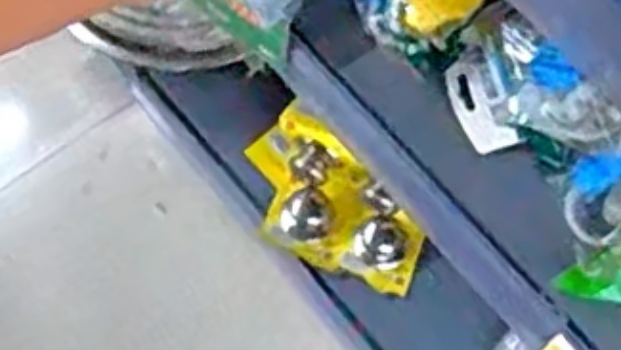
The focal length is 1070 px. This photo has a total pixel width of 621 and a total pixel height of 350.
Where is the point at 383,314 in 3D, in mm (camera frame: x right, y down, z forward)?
(83, 160, 1224)

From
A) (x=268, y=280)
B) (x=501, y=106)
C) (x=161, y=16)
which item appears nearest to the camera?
(x=501, y=106)

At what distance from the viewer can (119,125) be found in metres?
1.517

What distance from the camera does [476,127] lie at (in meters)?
0.805

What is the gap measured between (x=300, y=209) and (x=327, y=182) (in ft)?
0.146

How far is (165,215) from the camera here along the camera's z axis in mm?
1496

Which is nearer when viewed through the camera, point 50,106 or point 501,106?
point 501,106

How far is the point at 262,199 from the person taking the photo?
4.223ft

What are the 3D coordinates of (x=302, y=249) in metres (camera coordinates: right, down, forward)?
(-0.009, 0.086, 1.240)

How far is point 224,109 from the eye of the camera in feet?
4.162

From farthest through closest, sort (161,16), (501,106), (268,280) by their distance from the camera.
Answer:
1. (268,280)
2. (161,16)
3. (501,106)

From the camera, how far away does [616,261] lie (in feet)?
2.443

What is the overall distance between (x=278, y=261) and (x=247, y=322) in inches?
4.04

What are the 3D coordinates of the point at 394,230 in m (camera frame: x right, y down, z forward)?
(0.095, 0.062, 1.203)

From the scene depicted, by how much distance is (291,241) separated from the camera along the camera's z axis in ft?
4.067

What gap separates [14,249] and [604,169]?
38.78 inches

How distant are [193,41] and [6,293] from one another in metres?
0.512

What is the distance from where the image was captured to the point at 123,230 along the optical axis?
1499 millimetres

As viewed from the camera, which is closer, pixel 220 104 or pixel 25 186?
pixel 220 104

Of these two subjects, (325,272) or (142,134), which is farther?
(142,134)

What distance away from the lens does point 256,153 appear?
4.166ft

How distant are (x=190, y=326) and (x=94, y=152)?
0.283m

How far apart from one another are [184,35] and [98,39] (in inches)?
3.86
